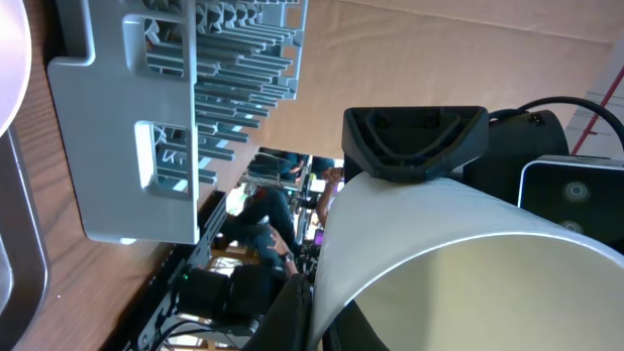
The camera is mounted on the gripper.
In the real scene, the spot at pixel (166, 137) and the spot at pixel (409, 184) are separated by 21.1 centimetres, point to point.
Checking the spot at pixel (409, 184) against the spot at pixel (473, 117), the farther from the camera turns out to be the spot at pixel (473, 117).
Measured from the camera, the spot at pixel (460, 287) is 12.1 centimetres away.
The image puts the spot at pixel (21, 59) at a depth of 15.2 centimetres.
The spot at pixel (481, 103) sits 79.7 centimetres from the camera.
